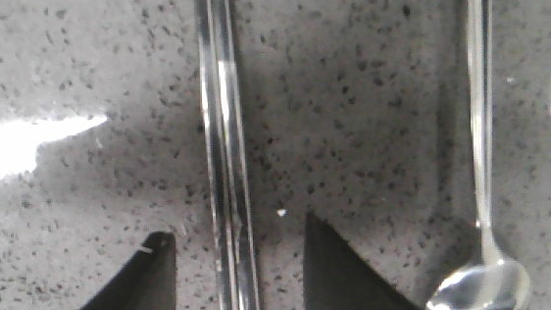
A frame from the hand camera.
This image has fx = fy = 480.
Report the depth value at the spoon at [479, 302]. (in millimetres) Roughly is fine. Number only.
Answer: 157
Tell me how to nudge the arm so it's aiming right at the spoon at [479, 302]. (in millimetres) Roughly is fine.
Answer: right by 76, down by 35
